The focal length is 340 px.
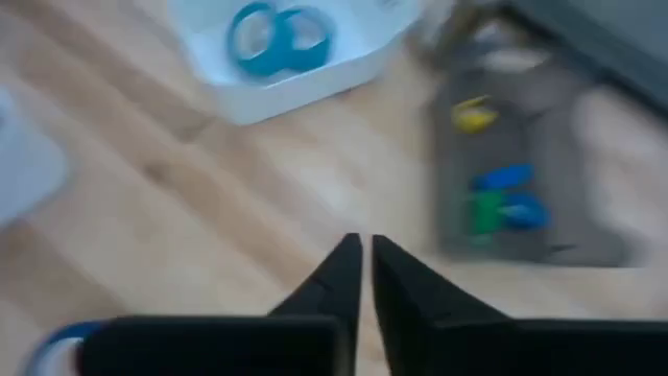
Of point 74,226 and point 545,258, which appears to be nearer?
point 74,226

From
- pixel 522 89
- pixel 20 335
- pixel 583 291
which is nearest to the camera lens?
pixel 20 335

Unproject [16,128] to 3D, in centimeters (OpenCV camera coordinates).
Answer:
(-28.9, -5.5, 30.4)

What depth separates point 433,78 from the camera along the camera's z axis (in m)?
0.367

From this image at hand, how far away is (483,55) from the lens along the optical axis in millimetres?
362

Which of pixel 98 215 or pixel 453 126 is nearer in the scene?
pixel 98 215

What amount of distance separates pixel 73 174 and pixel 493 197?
381 mm

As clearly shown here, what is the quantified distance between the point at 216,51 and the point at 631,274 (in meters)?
0.458

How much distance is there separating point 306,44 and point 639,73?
377 mm

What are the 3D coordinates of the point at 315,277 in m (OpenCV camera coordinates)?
(-0.004, 0.019, 0.075)

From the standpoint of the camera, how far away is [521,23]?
15.84 inches

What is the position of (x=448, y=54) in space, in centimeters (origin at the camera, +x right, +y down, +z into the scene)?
(12.1, -14.4, 36.1)

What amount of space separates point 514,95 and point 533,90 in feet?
0.061

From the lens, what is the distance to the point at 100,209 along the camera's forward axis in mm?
292

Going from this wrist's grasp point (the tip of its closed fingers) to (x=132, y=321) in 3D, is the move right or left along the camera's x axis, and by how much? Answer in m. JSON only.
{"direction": "left", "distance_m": 0.032}

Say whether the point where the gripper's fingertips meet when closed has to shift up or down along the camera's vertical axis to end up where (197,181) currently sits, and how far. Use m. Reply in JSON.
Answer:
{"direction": "up", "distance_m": 0.026}

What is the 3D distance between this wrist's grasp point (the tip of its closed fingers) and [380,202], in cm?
21.1

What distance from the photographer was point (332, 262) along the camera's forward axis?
0.273ft

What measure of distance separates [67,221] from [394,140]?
0.989 feet

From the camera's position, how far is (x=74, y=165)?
0.301 m

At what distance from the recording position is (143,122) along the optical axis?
1.048ft

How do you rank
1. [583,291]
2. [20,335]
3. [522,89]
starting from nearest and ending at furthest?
[20,335] → [583,291] → [522,89]

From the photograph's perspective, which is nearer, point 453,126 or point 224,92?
point 224,92

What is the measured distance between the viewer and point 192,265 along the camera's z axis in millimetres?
285

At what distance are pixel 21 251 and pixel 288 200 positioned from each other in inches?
8.72

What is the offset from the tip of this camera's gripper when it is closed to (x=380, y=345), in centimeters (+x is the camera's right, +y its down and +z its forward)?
(2.7, 11.1, 17.1)

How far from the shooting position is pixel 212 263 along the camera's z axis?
28.7 centimetres
